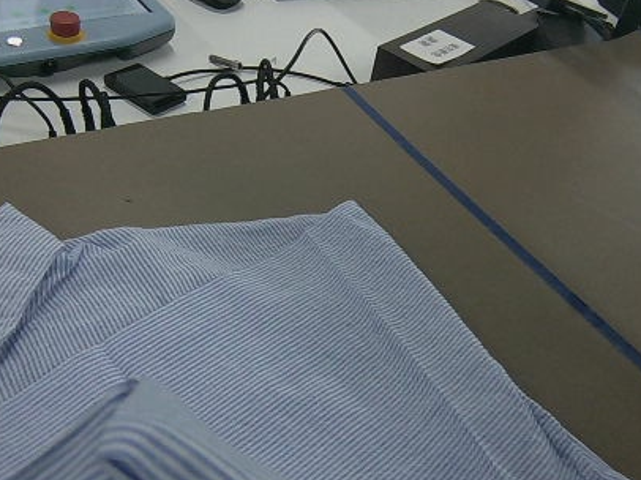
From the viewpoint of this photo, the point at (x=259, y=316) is 39.2 cm away.
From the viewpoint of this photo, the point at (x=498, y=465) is 33.2 cm away.
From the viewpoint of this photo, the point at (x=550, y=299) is 44.8 cm away.
